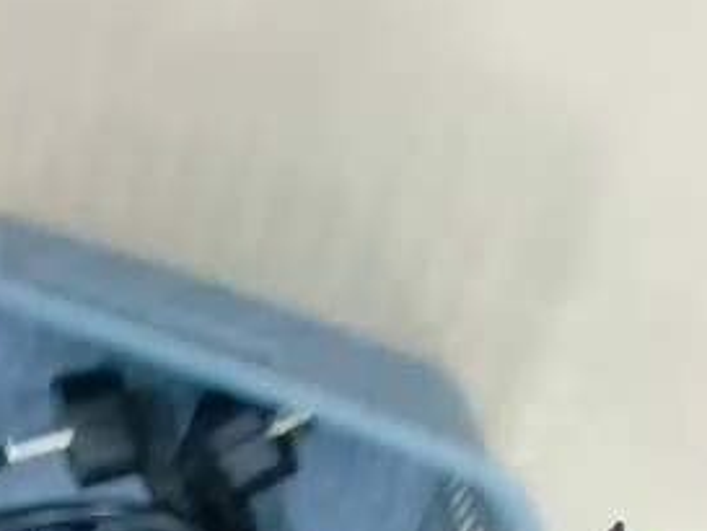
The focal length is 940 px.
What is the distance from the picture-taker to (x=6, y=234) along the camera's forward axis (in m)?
0.288

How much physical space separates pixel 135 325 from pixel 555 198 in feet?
0.538

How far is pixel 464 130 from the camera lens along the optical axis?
0.315 metres

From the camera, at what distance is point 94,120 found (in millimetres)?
324

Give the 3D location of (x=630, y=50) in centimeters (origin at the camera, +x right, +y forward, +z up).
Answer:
(9.5, 30.7, 7.4)

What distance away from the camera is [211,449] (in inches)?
11.62

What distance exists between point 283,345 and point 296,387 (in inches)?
2.38

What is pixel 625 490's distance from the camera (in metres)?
0.327

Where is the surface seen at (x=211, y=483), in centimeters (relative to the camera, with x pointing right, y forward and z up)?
(-4.6, 29.8, -7.1)

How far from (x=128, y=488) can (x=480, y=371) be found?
13.6 cm

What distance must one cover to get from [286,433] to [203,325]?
0.067m

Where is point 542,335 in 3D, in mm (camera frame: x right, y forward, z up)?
(66, 322, -23)

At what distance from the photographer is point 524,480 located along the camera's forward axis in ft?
1.080

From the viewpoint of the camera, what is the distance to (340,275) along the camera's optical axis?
326 mm

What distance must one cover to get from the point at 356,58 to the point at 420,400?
11.7cm

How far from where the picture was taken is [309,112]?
12.53 inches

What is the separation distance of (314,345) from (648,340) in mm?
121

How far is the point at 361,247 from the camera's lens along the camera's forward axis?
0.323 m
